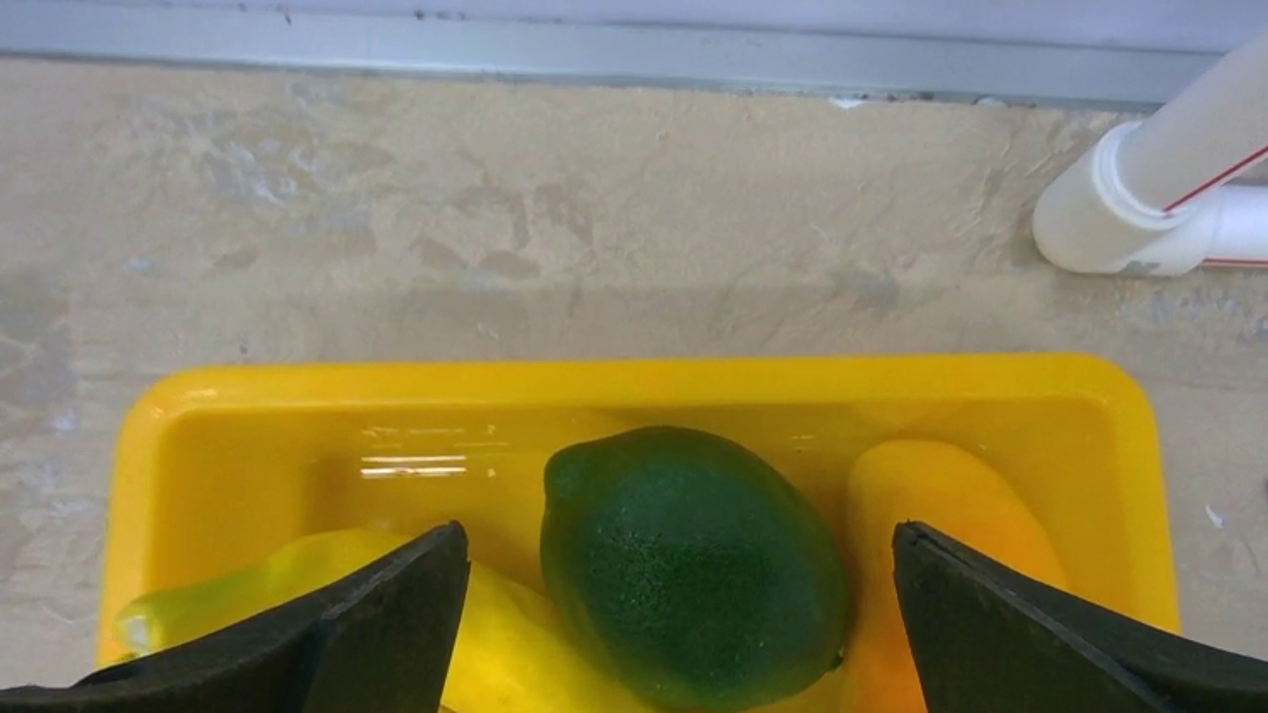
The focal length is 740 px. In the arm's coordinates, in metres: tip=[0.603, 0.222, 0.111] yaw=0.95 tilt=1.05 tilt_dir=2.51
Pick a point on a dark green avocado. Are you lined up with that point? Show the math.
Dark green avocado: at (694, 568)
Where the gripper would land, going straight down: (677, 552)
Error right in the image ~ 0.004 m
Error up in the image ~ -0.003 m
Image right, in the arm's axes = (cos(yaw), sin(yaw)) = (cos(0.95), sin(0.95)) = (0.582, 0.813)
Image up, in the arm's axes = (-sin(yaw), cos(yaw)) = (-0.813, 0.582)
Move = error right * image right + error up * image up = 0.004 * (0.582, 0.813) + (-0.003) * (-0.813, 0.582) = (0.005, 0.002) m
Goal = tip + move = (0.603, 0.222) + (0.005, 0.002) = (0.608, 0.224) m
Length of the move = sqrt(0.005**2 + 0.002**2) = 0.005 m
Lined up (within 0.02 m)? 0.005 < 0.02, so yes
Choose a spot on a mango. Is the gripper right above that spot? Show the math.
Mango: at (889, 661)
Where the gripper would land, going straight down: (677, 552)
Error right in the image ~ 0.054 m
Error up in the image ~ -0.025 m
Image right, in the arm's axes = (cos(yaw), sin(yaw)) = (cos(0.95), sin(0.95)) = (0.582, 0.813)
Image up, in the arm's axes = (-sin(yaw), cos(yaw)) = (-0.813, 0.582)
Move = error right * image right + error up * image up = 0.054 * (0.582, 0.813) + (-0.025) * (-0.813, 0.582) = (0.052, 0.029) m
Goal = tip + move = (0.603, 0.222) + (0.052, 0.029) = (0.655, 0.251) m
Length of the move = sqrt(0.052**2 + 0.029**2) = 0.060 m
Lined up (within 0.02 m)? 0.060 >= 0.02, so no
